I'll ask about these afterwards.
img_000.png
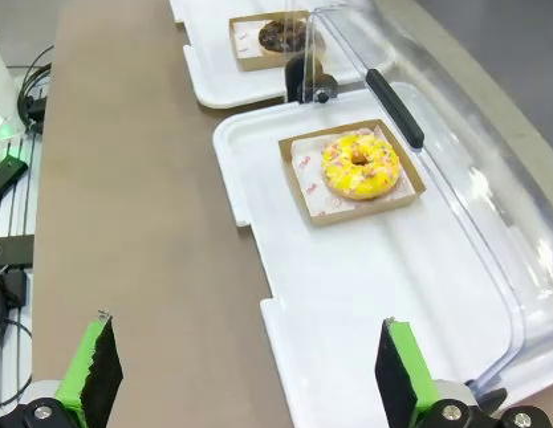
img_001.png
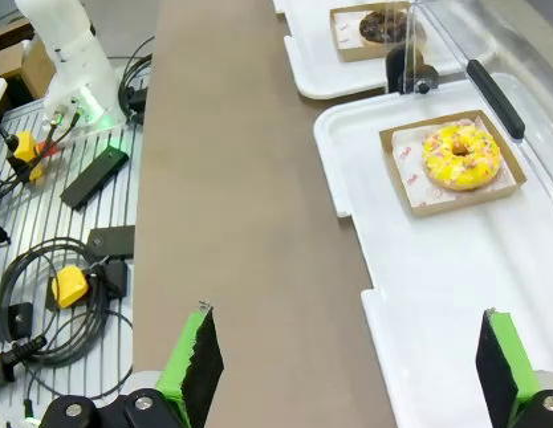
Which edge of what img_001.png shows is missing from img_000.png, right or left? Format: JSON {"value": "left"}
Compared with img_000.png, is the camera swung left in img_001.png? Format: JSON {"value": "yes"}
